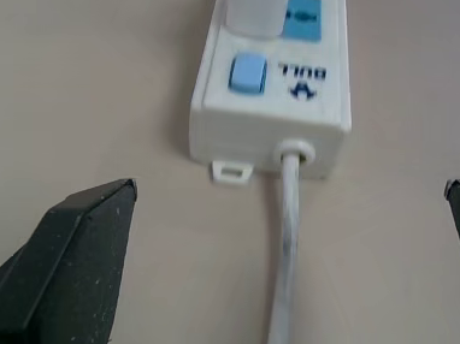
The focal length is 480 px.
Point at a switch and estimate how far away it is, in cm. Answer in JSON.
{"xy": [247, 73], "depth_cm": 16.7}
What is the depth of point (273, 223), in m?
0.167
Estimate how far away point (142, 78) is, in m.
0.204
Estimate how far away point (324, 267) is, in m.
0.158
